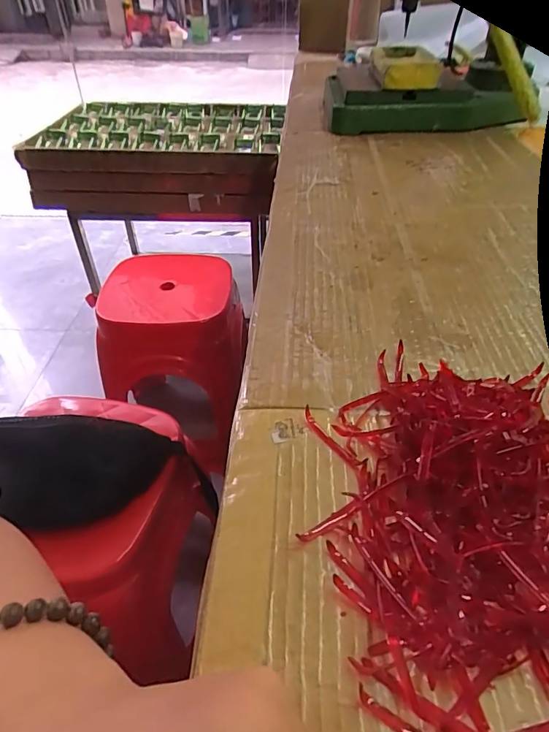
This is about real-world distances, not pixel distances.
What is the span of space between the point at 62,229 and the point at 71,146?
0.989m

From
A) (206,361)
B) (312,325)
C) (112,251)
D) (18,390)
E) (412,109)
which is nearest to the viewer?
(312,325)

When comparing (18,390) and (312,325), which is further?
(18,390)

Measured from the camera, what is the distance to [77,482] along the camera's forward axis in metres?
0.536

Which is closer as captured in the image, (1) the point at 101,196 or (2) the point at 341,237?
(2) the point at 341,237

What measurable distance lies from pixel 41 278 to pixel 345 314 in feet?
5.859

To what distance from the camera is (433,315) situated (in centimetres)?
30.5

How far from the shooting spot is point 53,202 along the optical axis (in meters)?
1.091

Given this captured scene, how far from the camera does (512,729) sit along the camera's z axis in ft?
0.473

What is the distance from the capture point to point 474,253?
363 millimetres

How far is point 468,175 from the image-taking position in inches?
19.37

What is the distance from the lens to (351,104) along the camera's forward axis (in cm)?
57.7

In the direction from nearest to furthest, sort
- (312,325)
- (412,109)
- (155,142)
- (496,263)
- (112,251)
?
(312,325) → (496,263) → (412,109) → (155,142) → (112,251)

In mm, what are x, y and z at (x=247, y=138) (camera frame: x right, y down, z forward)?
(-66, -565, 1110)

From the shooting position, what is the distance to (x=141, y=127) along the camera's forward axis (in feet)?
3.747

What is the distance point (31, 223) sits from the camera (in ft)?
6.606

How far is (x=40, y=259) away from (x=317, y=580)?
78.39 inches

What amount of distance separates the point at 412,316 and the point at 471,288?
59mm

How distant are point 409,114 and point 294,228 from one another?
30.7 cm

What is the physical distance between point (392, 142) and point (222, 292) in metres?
0.417

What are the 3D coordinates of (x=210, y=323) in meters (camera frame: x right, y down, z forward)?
(-0.121, -0.080, 0.848)

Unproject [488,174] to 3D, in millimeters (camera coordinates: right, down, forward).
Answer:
(240, -215, 500)

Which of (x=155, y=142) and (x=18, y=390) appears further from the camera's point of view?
(x=18, y=390)
